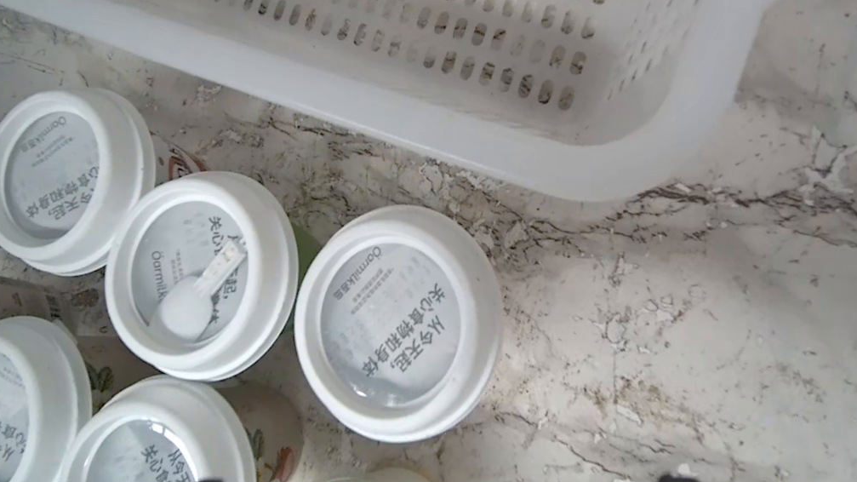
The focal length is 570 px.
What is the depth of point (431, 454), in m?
0.250
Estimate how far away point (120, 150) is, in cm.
21.8
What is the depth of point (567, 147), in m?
0.155
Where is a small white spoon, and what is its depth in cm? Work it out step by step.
Pixel: (190, 301)
Endpoints: (171, 332), (236, 242)
Apparent span = √((236 - 171)² + (332 - 242)²) = 111 px
Actual span ≈ 3.9 cm
Distance = focal length × actual span / apparent span = 570 × 3.9 / 111 = 20.0 cm
